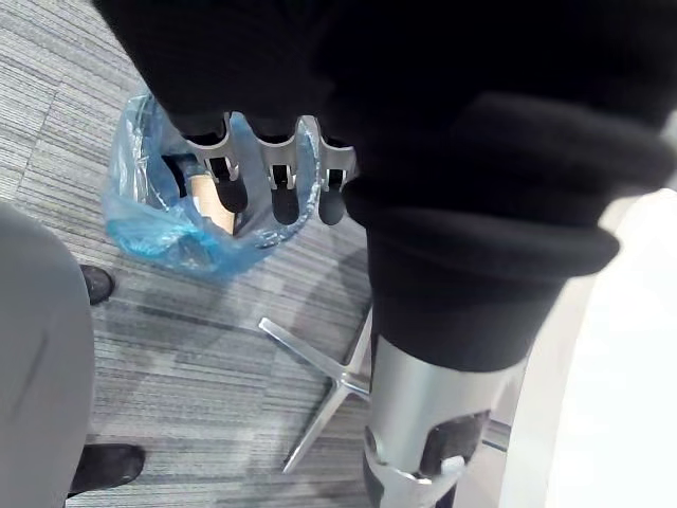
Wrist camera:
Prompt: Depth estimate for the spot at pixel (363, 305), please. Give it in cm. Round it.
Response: 79

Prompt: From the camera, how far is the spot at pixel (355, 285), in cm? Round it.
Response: 78

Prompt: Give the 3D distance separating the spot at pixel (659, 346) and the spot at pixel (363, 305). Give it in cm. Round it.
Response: 65

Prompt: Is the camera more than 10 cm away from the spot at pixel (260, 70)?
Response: nope

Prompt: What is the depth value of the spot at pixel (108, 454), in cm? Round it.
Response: 50

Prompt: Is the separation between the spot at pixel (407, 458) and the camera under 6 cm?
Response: nope

